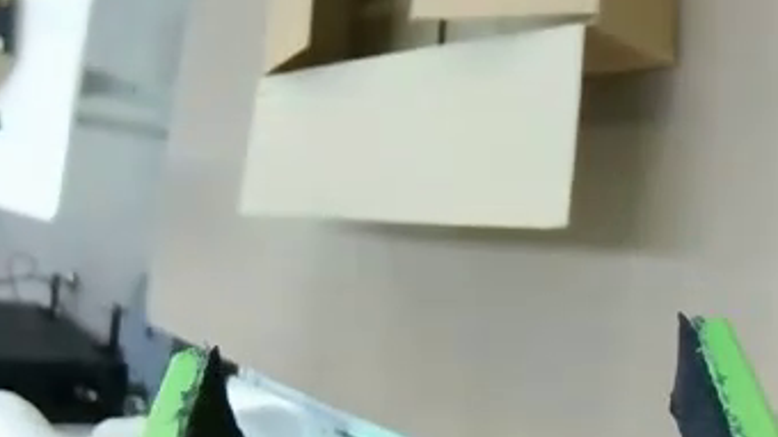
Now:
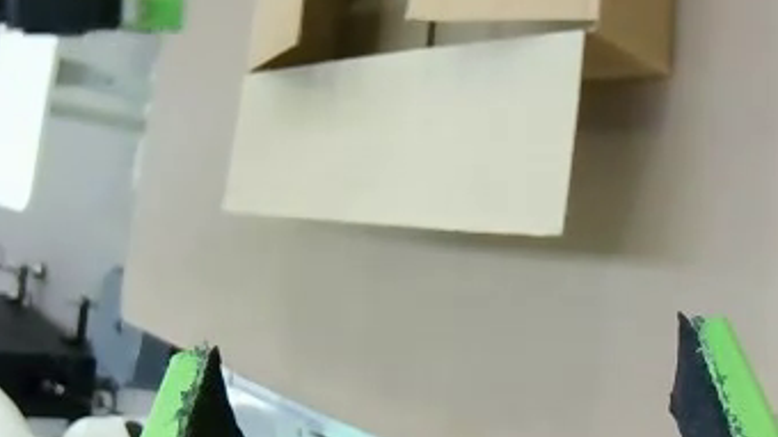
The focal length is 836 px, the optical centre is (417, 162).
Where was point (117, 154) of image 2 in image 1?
[144, 162]
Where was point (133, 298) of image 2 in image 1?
[159, 303]
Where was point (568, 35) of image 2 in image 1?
[568, 29]
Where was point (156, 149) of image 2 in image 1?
[178, 156]
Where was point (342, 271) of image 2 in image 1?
[359, 270]
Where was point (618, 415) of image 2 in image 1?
[630, 406]
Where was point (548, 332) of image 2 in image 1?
[560, 326]
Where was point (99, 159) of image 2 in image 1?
[129, 168]
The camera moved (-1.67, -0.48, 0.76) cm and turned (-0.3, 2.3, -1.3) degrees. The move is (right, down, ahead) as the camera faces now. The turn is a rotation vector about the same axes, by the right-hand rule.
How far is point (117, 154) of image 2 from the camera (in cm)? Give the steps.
Match in image 1: (144, 162)
Lens distortion: too large to triangulate
Depth by eye ≈ 290.3 cm
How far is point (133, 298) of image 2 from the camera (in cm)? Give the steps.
Match in image 1: (159, 303)
Lens distortion: too large to triangulate
Depth by eye ≈ 100.6 cm
